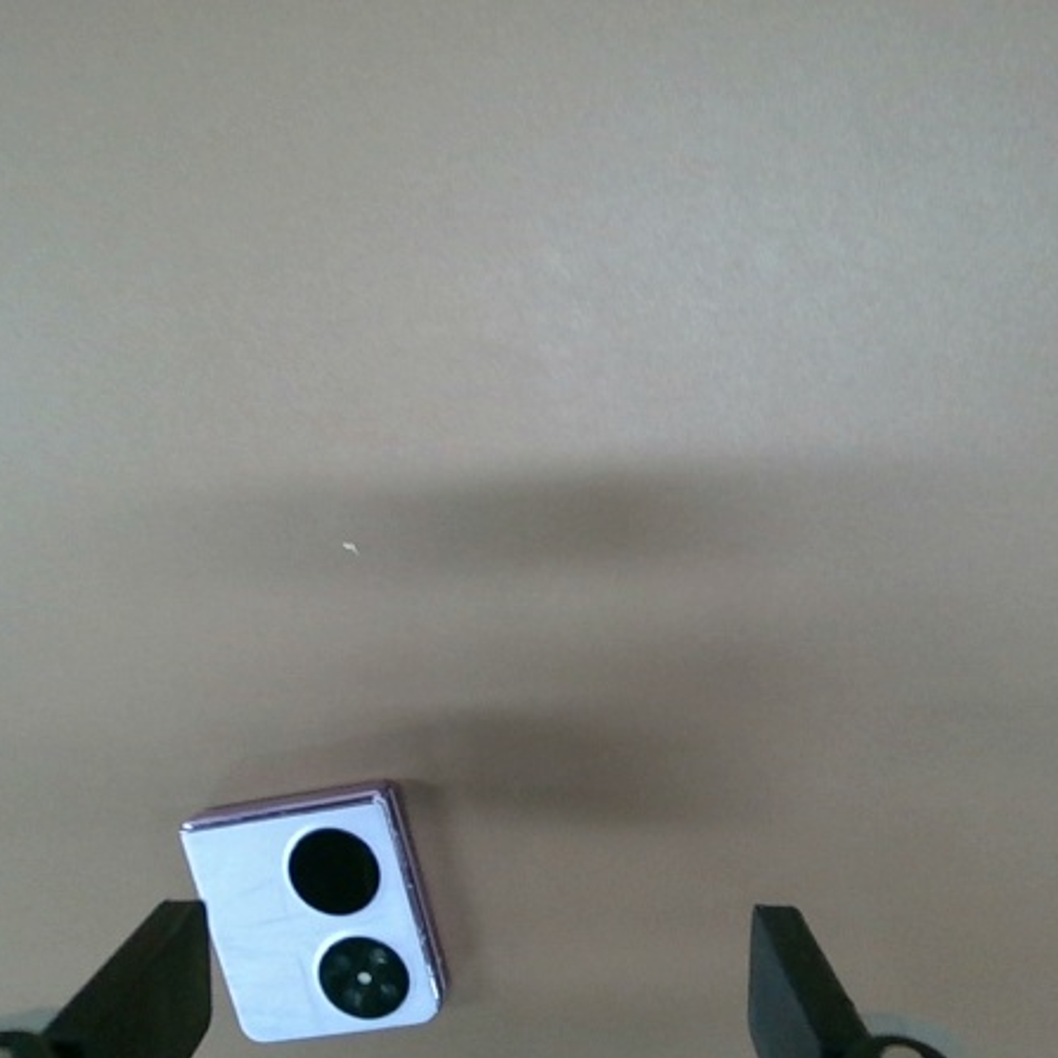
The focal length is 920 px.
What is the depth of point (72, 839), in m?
0.33
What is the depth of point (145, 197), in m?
0.28
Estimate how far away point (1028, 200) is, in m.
0.26
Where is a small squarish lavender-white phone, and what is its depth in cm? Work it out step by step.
Location: (308, 881)
Edges: (285, 795), (346, 1034)
Span in the image = √((346 − 285)² + (1034 − 795)²) = 247 px
Physical span ≈ 8.7 cm
Depth = focal length × physical span / span in the image = 920 × 8.7 / 247 = 32.4 cm
